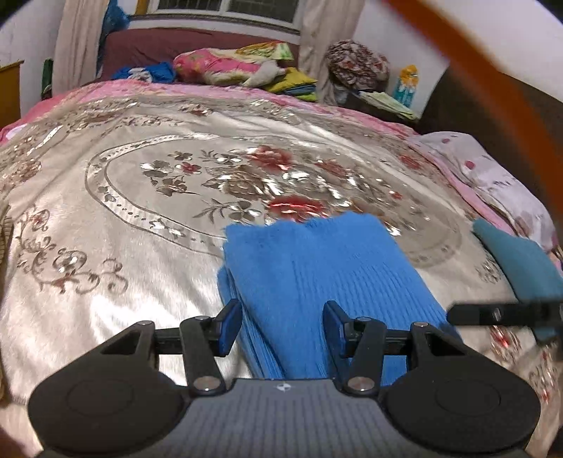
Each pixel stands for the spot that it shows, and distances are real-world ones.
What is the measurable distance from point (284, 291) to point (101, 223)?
205 millimetres

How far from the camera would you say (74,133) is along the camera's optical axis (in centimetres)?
39.6

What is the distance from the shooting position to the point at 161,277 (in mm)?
206

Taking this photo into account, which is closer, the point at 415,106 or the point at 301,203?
the point at 301,203

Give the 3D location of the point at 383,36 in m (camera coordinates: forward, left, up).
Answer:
(1.556, -0.829, 1.733)

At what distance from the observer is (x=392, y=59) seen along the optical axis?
158.4 centimetres

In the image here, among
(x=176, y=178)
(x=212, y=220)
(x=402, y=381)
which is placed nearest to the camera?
(x=402, y=381)

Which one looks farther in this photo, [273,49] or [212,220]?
[273,49]

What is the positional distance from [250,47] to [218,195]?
182.3 cm

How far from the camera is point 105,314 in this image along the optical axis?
0.159 meters

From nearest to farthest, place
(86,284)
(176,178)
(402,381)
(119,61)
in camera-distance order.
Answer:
1. (402,381)
2. (86,284)
3. (176,178)
4. (119,61)

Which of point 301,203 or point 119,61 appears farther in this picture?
point 119,61

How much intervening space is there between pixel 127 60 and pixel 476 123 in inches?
92.55

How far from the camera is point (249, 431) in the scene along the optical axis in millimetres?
44

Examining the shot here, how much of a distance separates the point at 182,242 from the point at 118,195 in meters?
0.116

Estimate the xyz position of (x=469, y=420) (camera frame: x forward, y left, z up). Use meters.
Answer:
(0.037, -0.041, -0.039)

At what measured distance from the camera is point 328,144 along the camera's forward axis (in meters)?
0.605

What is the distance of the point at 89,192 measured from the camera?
0.840ft

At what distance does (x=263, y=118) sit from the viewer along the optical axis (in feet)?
2.111

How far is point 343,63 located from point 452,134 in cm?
115.6

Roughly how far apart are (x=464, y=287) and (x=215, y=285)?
33.9cm

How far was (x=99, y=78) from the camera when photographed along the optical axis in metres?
1.354

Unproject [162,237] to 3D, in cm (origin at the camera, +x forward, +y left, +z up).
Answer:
(24.2, 12.0, 0.7)
